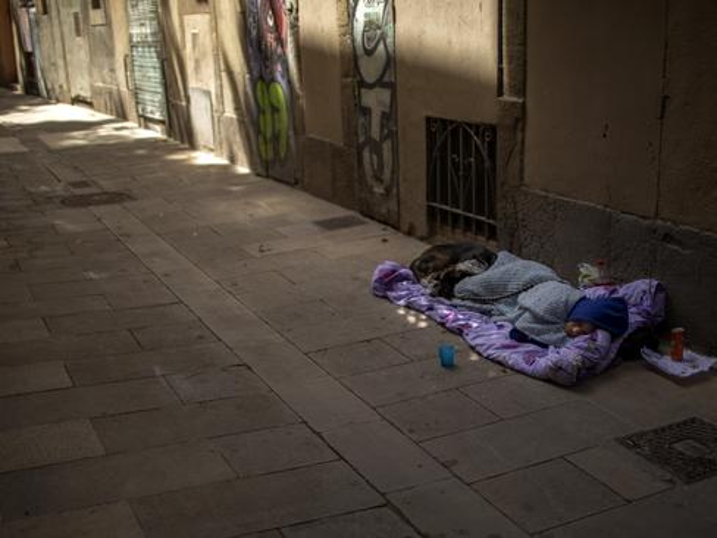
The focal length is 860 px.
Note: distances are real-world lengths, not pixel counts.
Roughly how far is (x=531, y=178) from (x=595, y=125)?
2.68 feet

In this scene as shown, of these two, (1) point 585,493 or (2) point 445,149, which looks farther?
(2) point 445,149

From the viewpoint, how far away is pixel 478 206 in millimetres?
7146

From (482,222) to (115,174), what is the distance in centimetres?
660

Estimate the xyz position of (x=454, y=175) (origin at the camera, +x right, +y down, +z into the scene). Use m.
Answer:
(0.83, -0.80, 7.34)

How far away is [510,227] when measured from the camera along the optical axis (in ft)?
21.8

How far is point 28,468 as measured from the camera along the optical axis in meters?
3.99

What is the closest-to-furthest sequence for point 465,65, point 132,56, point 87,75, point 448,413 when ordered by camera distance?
point 448,413
point 465,65
point 132,56
point 87,75

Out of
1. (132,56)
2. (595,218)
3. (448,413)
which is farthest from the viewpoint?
(132,56)

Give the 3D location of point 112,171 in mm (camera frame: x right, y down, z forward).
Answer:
(-3473, -1380, 12201)

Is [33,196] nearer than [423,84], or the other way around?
[423,84]

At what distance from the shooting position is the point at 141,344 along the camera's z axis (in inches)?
219

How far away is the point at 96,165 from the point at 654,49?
31.3 feet

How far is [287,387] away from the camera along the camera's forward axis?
485cm

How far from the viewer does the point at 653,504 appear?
11.6 ft

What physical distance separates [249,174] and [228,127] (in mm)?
1163

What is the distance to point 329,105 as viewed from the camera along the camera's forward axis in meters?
9.33

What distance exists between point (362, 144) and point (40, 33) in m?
18.1

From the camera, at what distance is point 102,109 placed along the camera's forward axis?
1965cm

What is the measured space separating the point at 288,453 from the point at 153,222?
17.7 ft

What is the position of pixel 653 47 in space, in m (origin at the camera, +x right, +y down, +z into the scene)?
(1.75, -1.32, 5.04)

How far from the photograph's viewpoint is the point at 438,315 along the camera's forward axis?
5.80 m
